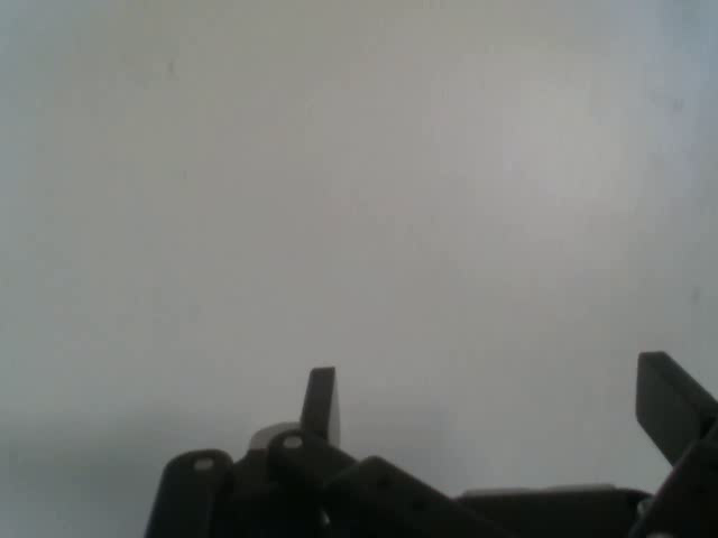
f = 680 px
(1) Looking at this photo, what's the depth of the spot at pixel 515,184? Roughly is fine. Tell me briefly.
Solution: The spot at pixel 515,184 sits about 31 cm away.
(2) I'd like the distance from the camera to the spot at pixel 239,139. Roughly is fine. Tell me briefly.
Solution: 31 cm, roughly.
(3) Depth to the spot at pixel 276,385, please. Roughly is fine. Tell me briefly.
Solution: About 31 cm.
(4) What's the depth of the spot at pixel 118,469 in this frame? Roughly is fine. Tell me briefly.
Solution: Close to 31 cm.
